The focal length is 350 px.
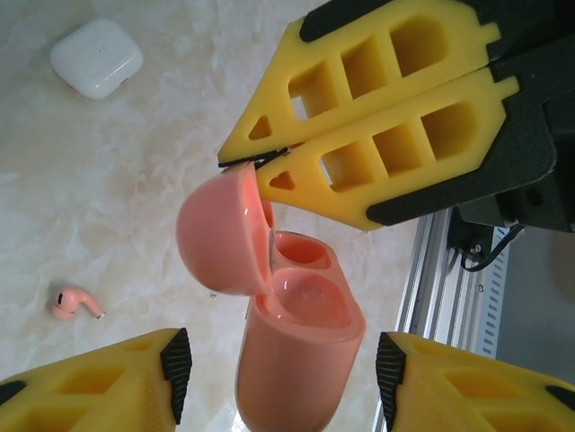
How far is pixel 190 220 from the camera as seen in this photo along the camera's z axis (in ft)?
0.185

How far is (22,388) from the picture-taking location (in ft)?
0.205

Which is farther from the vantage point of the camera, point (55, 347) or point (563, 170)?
point (55, 347)

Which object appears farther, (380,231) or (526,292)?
(526,292)

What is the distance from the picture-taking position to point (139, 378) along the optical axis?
6.7 cm

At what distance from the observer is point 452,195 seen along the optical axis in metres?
0.077

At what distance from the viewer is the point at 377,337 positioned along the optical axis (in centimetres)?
35.5

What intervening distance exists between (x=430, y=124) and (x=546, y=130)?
0.024 metres

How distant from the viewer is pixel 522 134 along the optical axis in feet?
0.233

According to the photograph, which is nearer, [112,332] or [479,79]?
[479,79]

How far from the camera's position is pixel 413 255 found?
39.6 cm

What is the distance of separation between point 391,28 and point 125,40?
25.4 cm

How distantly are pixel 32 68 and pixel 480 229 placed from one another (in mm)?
483

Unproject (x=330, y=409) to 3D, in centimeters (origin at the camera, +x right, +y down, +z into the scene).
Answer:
(0.9, 3.5, 6.4)

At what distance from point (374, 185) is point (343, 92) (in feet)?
0.072

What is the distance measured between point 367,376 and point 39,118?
13.90 inches

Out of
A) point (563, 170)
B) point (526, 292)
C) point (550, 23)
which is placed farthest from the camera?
point (526, 292)

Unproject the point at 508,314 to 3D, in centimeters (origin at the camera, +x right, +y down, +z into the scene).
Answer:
(30.5, 12.8, 46.9)

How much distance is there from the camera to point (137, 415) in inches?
2.62

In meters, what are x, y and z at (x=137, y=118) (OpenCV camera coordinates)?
(-0.114, -0.079, 0.278)

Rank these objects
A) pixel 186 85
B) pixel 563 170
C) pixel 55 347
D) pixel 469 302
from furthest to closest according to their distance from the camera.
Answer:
pixel 469 302
pixel 186 85
pixel 55 347
pixel 563 170

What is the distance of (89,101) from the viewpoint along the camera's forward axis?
10.38 inches

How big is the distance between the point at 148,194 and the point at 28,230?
82mm
